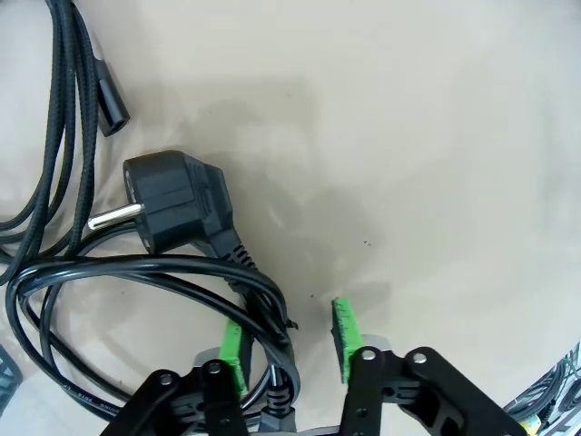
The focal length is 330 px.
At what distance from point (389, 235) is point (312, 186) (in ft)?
0.14

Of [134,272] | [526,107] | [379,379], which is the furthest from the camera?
[526,107]

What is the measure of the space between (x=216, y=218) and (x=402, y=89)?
0.09m

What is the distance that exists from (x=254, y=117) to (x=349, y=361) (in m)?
0.10

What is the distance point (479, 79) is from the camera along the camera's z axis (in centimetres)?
12.7

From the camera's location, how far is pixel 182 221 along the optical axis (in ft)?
0.35

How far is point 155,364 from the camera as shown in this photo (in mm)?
160

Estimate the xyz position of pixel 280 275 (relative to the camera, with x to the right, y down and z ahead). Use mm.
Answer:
(-4, 24, 149)

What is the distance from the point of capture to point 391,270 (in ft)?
0.50

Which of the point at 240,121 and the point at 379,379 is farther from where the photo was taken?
the point at 240,121

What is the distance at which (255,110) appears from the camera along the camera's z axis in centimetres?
12.6

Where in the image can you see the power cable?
[155,265]

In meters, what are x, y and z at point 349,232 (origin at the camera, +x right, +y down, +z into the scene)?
(0.026, 0.005, 0.145)

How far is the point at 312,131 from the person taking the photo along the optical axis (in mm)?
130

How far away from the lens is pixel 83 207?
115 millimetres

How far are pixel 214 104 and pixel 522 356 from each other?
0.26 metres

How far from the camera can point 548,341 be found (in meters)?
0.19

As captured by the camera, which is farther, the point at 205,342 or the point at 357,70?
the point at 205,342
